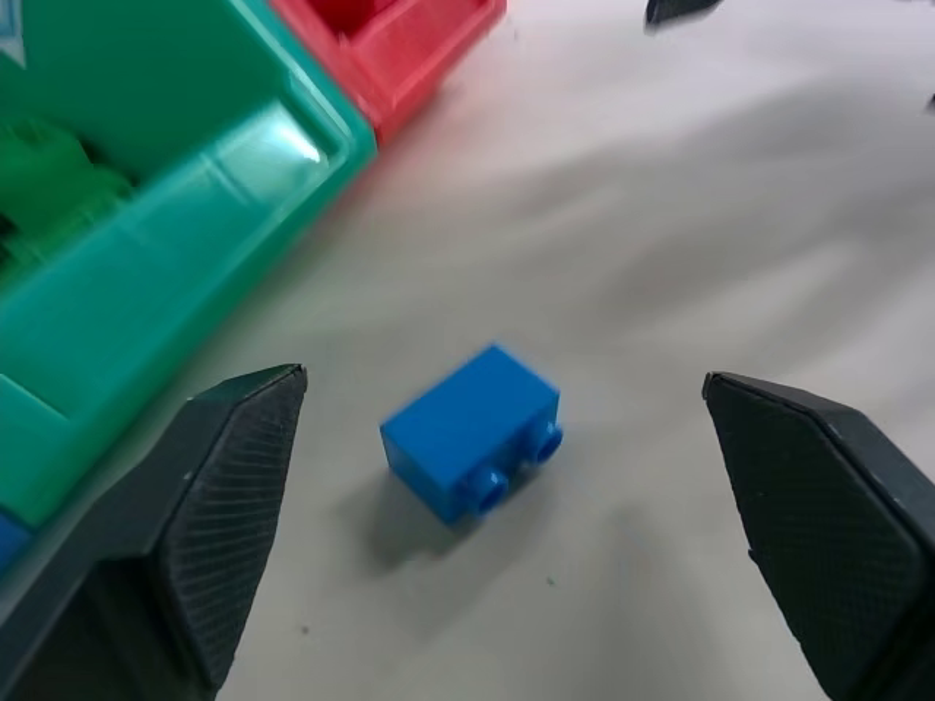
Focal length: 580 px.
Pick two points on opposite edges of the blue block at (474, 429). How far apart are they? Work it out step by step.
Physical size ≈ 2.5 cm
Opposite edges: (436, 387), (516, 476)
Apparent size = √((516 − 436)² + (476 − 387)²) = 120 px
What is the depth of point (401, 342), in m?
0.150
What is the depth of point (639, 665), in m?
0.094
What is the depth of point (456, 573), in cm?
10.9
